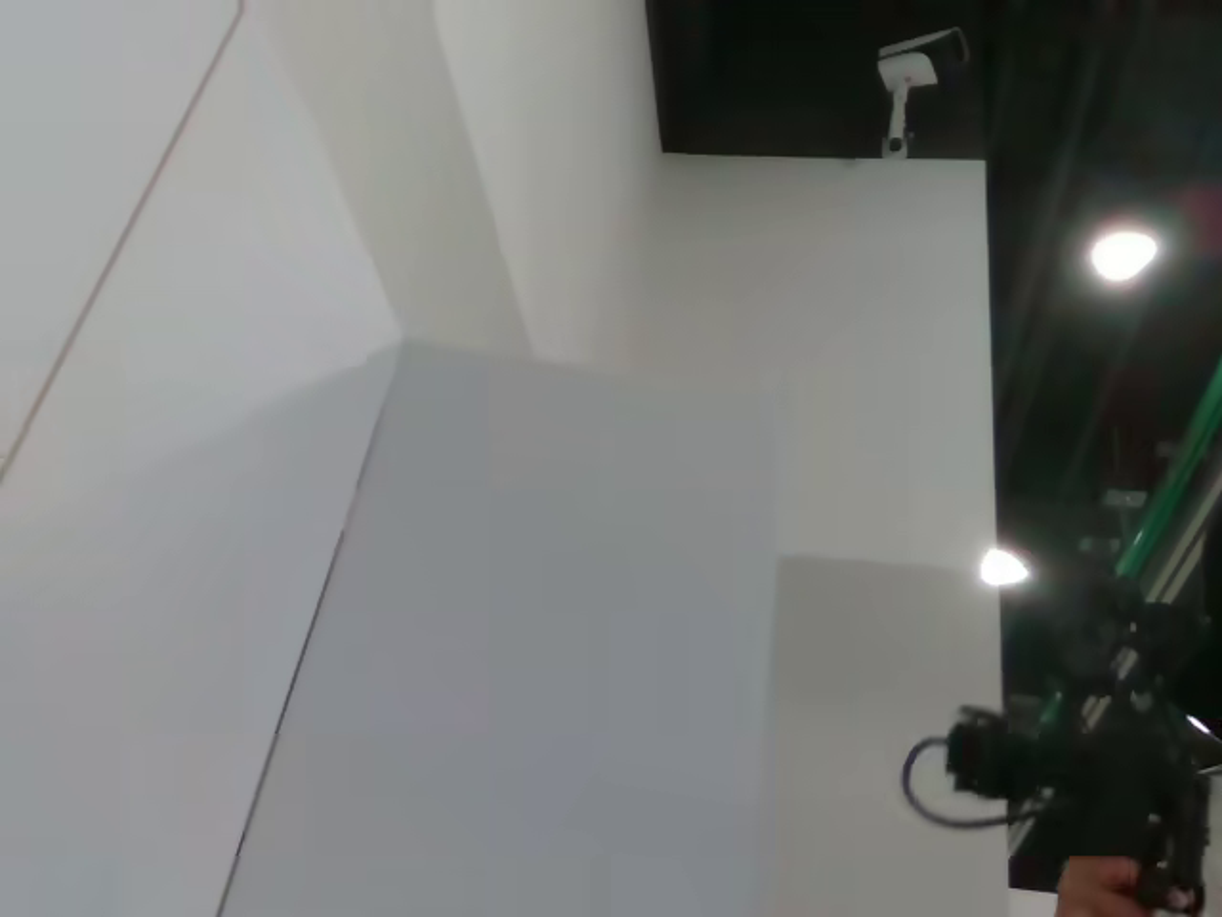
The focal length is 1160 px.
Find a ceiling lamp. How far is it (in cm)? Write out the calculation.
Location: (1125, 251)
Opposite edges: (1104, 233), (1143, 273)
Span in the image = sqrt((1143 - 1104)^2 + (273 - 233)^2) = 56 px
Actual span: about 17.6 cm
Depth = focal length * actual span / span in the image = 1160 * 17.6 / 56 = 364.6 cm
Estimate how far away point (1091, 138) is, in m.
3.790
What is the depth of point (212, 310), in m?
0.811
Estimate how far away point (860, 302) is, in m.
2.483
